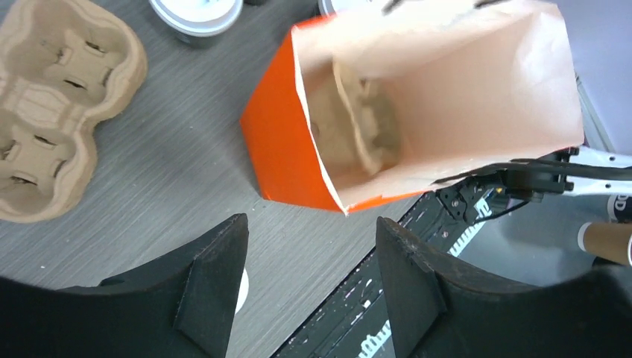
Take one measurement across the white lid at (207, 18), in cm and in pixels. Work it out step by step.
Physical size ≈ 6.9 cm
Endpoints: (162, 18), (236, 18)
Size in pixels = 236 − 162 = 74 px
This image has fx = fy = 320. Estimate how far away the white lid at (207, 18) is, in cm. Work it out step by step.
Distance = focal length × physical size / size in pixels = 320 × 6.9 / 74 = 29.8 cm
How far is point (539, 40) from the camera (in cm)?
25.3
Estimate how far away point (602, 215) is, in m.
0.694
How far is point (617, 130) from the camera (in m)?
0.658
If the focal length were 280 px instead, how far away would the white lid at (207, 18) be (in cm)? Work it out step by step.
Distance = focal length × physical size / size in pixels = 280 × 6.9 / 74 = 26.1 cm
